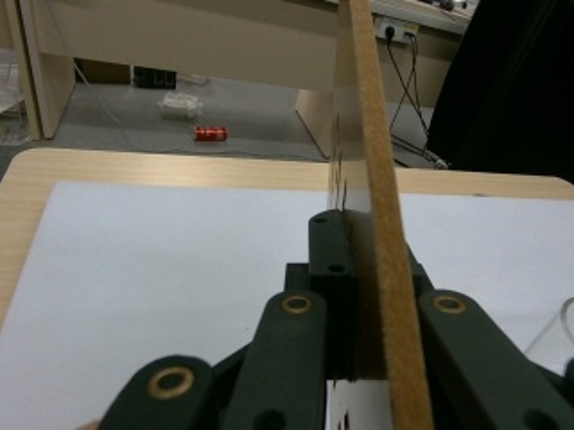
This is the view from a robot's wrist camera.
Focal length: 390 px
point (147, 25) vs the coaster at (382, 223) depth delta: 51.7 inches
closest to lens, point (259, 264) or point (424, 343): point (424, 343)
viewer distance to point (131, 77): 83.2 inches
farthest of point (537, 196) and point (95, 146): point (95, 146)
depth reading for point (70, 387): 8.3 inches
